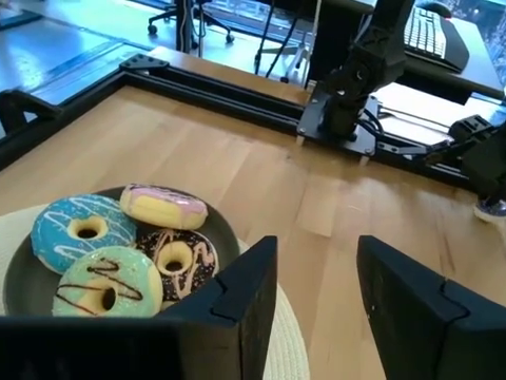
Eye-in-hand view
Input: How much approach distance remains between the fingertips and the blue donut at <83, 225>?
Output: 7.3 inches
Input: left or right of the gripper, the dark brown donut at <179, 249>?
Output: Left
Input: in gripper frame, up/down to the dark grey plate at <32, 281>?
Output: Down: 4.4 inches
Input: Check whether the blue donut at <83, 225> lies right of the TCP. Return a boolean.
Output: False
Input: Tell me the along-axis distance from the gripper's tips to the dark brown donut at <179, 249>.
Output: 7.2 inches
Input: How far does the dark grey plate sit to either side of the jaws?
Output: Left: 8.9 inches
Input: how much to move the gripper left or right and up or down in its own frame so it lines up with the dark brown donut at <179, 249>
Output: Left: 4.3 inches, down: 4.0 inches
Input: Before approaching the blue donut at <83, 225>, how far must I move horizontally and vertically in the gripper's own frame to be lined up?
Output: Left: 7.7 inches, down: 3.1 inches
